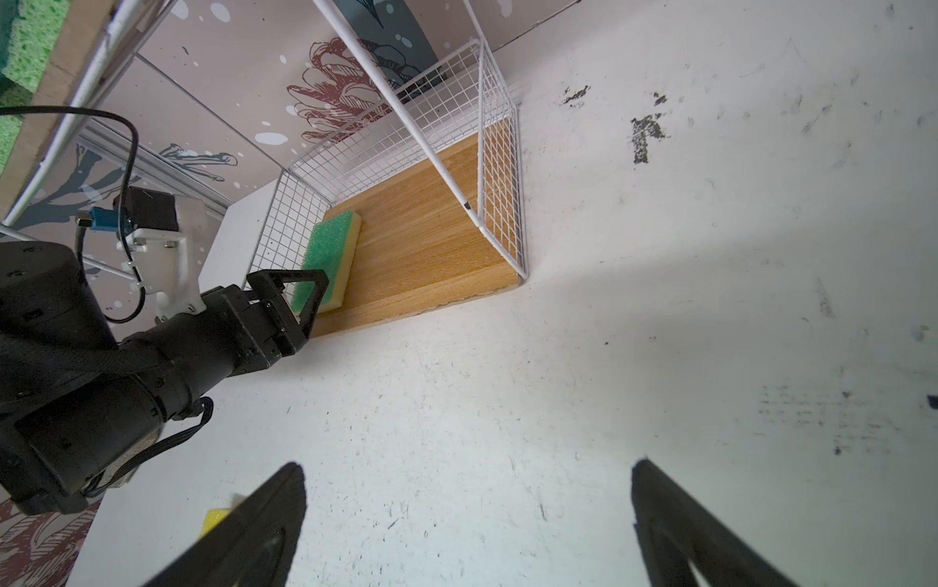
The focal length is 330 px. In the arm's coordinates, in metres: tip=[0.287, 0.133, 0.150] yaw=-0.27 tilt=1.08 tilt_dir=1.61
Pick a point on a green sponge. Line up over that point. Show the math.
Green sponge: pixel (333, 239)
Spot straight below the gripper: (578, 484)
Gap right in the image ≈ -0.233 m
Gap up in the image ≈ 0.242 m
Image right, in the arm's axes = (cos(yaw), sin(yaw)) = (cos(-0.27), sin(-0.27)) = (0.964, -0.267)
Image up, in the arm's axes = (-sin(yaw), cos(yaw)) = (0.267, 0.964)
Move = gap right × image right + gap up × image up = -0.233 × (0.964, -0.267) + 0.242 × (0.267, 0.964) = (-0.160, 0.295) m
New position = tip + move = (0.287, 0.133) + (-0.160, 0.295) = (0.127, 0.428) m
Distance to move = √((-0.160)² + 0.295²) = 0.336 m
Lined up before moving (within 0.02 m)? 0.336 ≥ 0.02, so no
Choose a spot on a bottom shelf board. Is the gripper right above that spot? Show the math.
Bottom shelf board: pixel (425, 263)
Spot straight below the gripper: (578, 484)
Gap right in the image ≈ -0.112 m
Gap up in the image ≈ 0.180 m
Image right, in the arm's axes = (cos(yaw), sin(yaw)) = (cos(-0.27), sin(-0.27)) = (0.964, -0.267)
Image up, in the arm's axes = (-sin(yaw), cos(yaw)) = (0.267, 0.964)
Move = gap right × image right + gap up × image up = -0.112 × (0.964, -0.267) + 0.180 × (0.267, 0.964) = (-0.060, 0.203) m
New position = tip + move = (0.287, 0.133) + (-0.060, 0.203) = (0.227, 0.336) m
Distance to move = √((-0.060)² + 0.203²) = 0.212 m
Lined up (within 0.02 m)? 0.212 ≥ 0.02, so no
